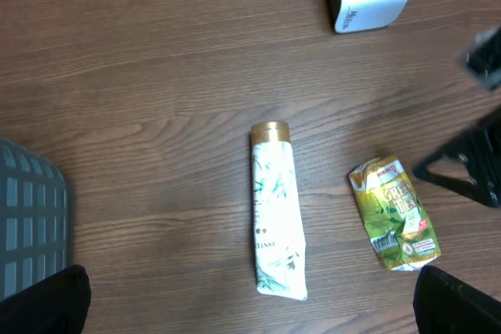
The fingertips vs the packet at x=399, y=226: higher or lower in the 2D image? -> lower
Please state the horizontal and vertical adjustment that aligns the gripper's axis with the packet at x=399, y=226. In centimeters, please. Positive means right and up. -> +17.5, -13.7
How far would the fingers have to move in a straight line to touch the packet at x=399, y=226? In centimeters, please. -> 31.2
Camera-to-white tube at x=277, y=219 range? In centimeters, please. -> 35.6
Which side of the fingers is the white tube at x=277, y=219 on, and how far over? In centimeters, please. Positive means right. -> +3.6
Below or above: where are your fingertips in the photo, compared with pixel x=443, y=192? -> below
